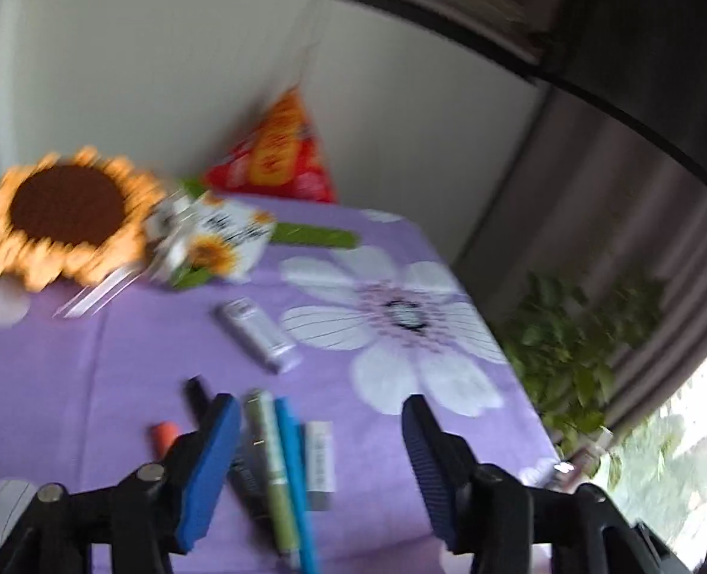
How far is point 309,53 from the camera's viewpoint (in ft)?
1.700

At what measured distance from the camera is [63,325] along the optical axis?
22.6 cm

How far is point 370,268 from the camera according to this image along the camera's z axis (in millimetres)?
420

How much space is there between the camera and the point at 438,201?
2.722ft

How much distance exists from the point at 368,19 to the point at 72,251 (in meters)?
0.569

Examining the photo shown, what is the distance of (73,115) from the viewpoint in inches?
16.86

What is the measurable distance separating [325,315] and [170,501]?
10.97 inches

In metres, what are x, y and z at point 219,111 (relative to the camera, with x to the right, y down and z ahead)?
(-0.221, -0.302, 0.537)

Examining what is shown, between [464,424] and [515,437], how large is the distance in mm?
58

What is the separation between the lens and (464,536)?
6.5 cm

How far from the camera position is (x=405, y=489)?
228mm

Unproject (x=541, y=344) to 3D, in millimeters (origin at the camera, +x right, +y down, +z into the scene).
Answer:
(335, 97, 581)

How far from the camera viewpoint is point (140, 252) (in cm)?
29.0

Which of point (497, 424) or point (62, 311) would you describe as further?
point (497, 424)

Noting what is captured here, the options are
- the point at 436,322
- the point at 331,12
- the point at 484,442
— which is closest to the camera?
the point at 484,442

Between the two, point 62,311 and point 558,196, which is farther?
point 558,196

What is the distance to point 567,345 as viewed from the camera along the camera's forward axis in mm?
598

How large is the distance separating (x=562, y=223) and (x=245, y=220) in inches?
27.87

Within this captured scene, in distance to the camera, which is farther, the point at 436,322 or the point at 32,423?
the point at 436,322

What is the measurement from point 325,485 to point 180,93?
59.1 centimetres

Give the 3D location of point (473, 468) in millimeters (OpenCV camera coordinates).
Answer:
(29, 43, 76)

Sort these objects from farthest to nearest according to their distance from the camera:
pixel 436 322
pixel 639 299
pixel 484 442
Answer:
pixel 639 299, pixel 436 322, pixel 484 442

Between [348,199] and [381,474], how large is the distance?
60.6 centimetres
